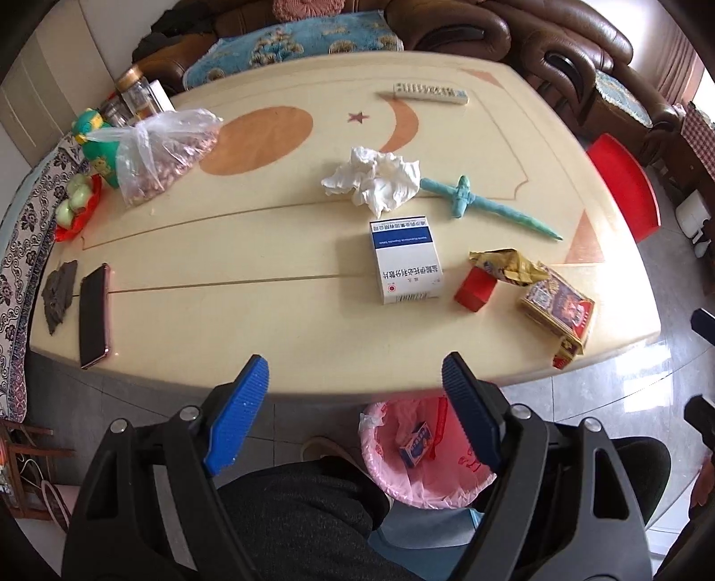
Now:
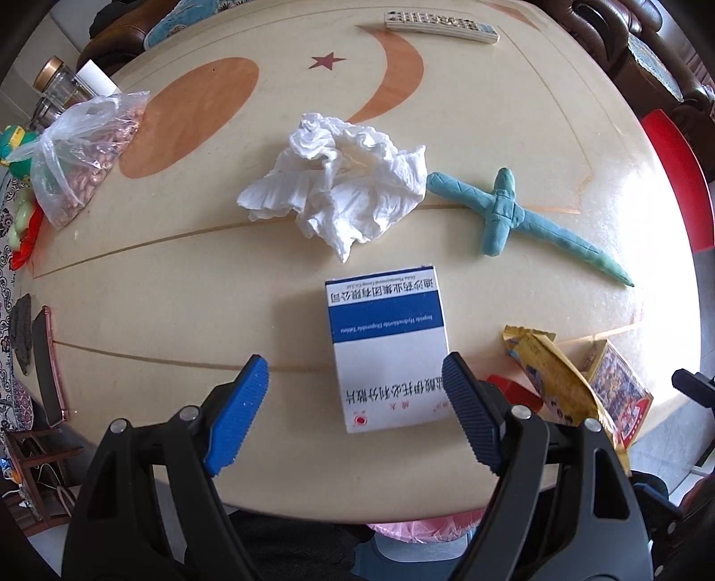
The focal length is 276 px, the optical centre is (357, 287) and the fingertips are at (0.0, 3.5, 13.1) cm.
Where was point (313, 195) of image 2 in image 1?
[363, 183]
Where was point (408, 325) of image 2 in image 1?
[414, 240]
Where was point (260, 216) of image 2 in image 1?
[333, 191]
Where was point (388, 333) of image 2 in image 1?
[404, 244]
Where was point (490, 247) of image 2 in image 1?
[455, 212]
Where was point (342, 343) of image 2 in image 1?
[380, 248]
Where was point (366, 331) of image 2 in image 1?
[392, 243]
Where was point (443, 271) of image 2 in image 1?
[431, 225]
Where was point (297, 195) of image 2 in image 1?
[356, 181]
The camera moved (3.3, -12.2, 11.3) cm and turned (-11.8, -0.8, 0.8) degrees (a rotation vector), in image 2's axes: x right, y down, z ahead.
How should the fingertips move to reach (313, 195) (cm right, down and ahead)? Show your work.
Same point in image 1: (363, 183)
Lens distortion: too large to triangulate
Depth by eye ≈ 14.0 cm
Right of the camera ≈ -2.4 cm
Down from the camera ≈ -4.9 cm
Offset = (right, down, depth) - fingertips = (-2.4, -4.9, 14.0) - (0.0, 3.5, 13.1) = (-2.4, -8.4, 0.9) cm
Between the fingers? no
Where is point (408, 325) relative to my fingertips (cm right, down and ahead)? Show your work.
Same point in image 1: (414, 240)
Lens distortion: small
Corrected for the turn = (414, 240) rotated by (11.8, 0.8, -0.8) degrees = (420, 177)
Disparity in y = 177 - 325 = -148 px
Pixels from centre = 177 - 287 = -110 px
Depth = (focal length · move down - pixels from centre · move ahead) / disparity = (276 · (-12.2) - (-110) · 11.3) / (-148) = (-3367.2 - (-1243)) / (-148) = -2124.2 / (-148) = 14.4 cm
Right of the camera = (x - centre x) · depth / focal length = (408 - 357) · 14.4 / 276 = 2.7 cm
Down from the camera = (y - centre y) · depth / focal length = (325 - 287) · 14.4 / 276 = 2.0 cm
Offset = (right, down, depth) - fingertips = (2.7, 2.0, 14.4) - (0.0, 3.5, 13.1) = (2.7, -1.5, 1.3) cm
Between the fingers? no
